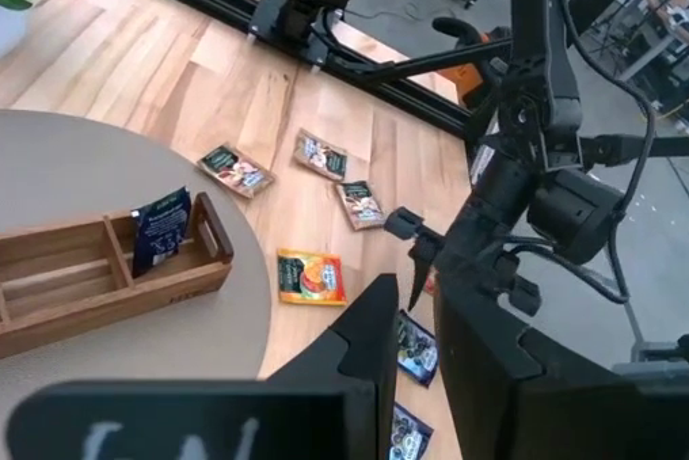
**How far must the end effector move forward until its tips are level with the brown wooden tray seen at (38,284)?**
Approximately 8.2 in.

**Forward distance along the tool axis, fingertips to the dark sachet seen at (162,217)?**
Approximately 9.8 in.

**Must the jaws be moved left so they line up with the dark sachet seen at (162,217)? Write 1 for yes and 0 for no.**
1

**To grab the brown wooden tray seen at (38,284), do I steer left or right?**
Left.

